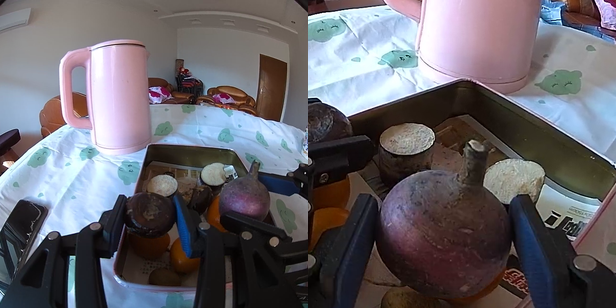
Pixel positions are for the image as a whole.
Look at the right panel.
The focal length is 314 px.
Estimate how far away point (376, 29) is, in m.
0.415
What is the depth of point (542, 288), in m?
0.074
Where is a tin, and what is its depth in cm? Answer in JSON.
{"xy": [566, 136], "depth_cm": 20.7}
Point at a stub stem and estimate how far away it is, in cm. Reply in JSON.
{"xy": [474, 163], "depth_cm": 10.1}
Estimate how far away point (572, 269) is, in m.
0.071
